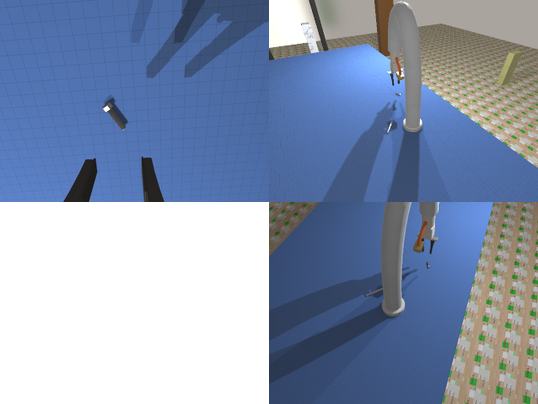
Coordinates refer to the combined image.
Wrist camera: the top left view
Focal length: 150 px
Input: Can you tell how far the bolt located at (114, 115) is from the camera?
1: 162 mm
2: 78 mm
Output: 1
Input: I'd like to know the distance between the bolt located at (114, 115) and point (208, 23).
1: 61 mm
2: 254 mm
3: 30 mm
4: 125 mm
Output: 4
Input: Under 280 mm from the camera, point (162, 178)?
1: No
2: Yes
Output: 2
Input: distance from point (32, 128) to point (87, 189)?
1: 132 mm
2: 316 mm
3: 204 mm
Output: 1
Input: Camera-to-point (87, 189) range?
1: 55 mm
2: 79 mm
Output: 2
Input: Along the viewing direction, how far away is point (205, 173)?
1: 735 mm
2: 305 mm
3: 196 mm
4: 473 mm
Output: 3
Input: am i right that point (208, 23) is further from camera than point (32, 128)
1: No
2: Yes
Output: 1
